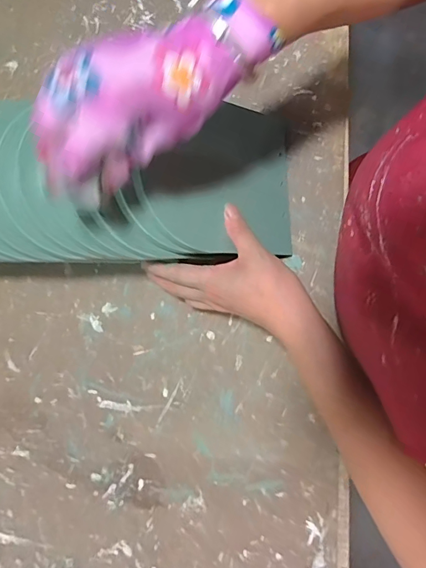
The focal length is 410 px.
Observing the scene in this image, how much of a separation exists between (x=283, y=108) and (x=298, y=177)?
0.266 ft

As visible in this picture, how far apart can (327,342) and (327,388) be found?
0.033m

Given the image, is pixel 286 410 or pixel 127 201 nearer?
pixel 127 201

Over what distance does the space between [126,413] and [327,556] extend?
0.737 ft

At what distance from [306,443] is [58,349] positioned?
261 mm

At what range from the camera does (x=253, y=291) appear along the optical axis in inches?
13.85

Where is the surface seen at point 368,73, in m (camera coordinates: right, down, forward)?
(0.517, -0.696, 1.235)

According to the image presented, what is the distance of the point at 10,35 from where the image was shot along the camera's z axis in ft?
1.508

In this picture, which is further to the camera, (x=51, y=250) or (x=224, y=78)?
(x=51, y=250)

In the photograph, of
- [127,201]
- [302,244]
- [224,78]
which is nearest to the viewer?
[224,78]

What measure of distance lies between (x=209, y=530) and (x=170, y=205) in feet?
1.006

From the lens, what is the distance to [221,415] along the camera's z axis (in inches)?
17.31

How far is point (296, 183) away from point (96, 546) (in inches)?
15.63

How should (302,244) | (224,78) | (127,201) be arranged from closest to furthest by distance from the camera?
(224,78)
(127,201)
(302,244)

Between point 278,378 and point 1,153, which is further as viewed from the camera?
point 278,378

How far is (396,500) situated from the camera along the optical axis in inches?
12.33

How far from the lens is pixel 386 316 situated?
0.246 metres

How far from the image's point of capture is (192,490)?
44.5 cm

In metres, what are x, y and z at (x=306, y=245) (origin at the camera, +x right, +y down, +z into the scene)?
(0.099, -0.045, 0.432)

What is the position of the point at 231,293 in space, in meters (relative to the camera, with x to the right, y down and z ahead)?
(0.017, 0.004, 0.357)

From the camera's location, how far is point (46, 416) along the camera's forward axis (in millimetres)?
453

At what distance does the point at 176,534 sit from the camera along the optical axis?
444 millimetres
